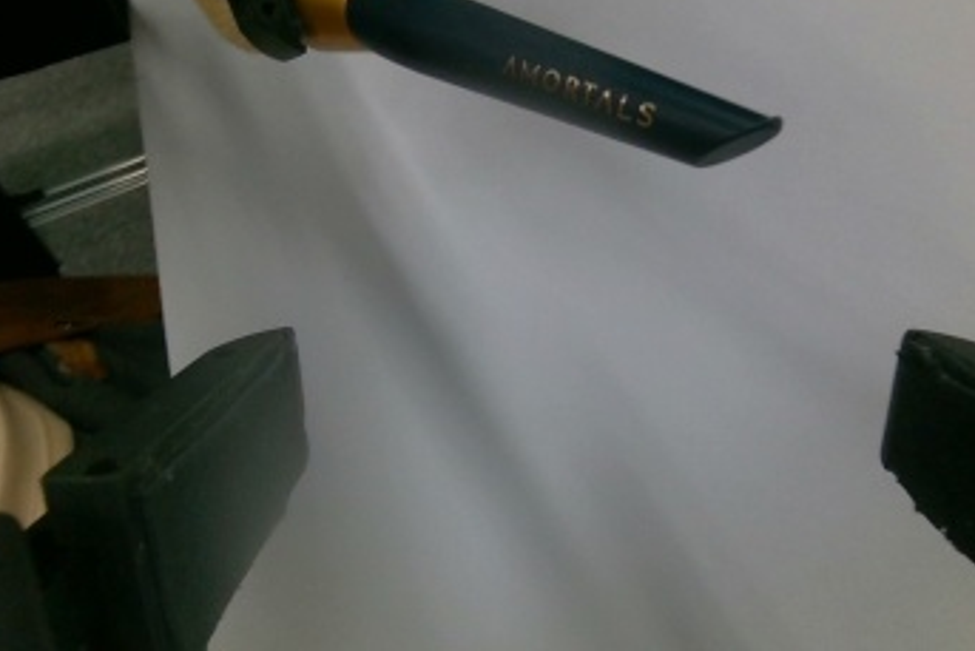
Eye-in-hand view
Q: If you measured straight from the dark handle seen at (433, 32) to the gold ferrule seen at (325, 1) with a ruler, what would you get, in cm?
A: It's about 3.4 centimeters.
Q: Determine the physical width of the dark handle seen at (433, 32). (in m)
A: About 0.014 meters across.
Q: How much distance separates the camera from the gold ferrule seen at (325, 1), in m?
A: It's about 0.140 meters away.
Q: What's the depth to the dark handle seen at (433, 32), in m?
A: 0.125 meters.
